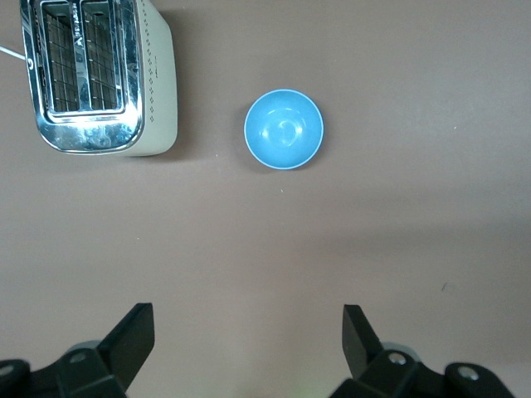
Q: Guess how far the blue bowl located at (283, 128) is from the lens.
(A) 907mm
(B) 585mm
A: (B) 585mm
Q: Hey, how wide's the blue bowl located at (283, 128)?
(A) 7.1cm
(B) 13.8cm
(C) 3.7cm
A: (B) 13.8cm
